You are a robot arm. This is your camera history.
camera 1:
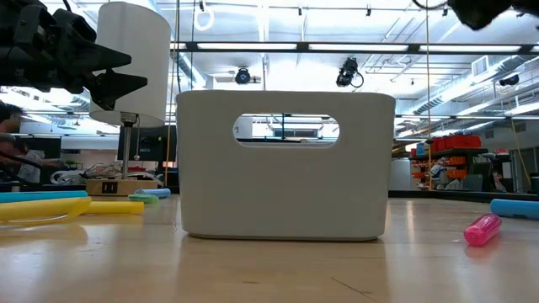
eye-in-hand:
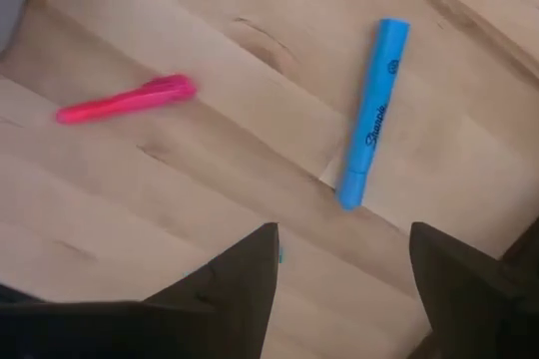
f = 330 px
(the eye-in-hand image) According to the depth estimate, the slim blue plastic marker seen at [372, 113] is 20 centimeters from the camera.
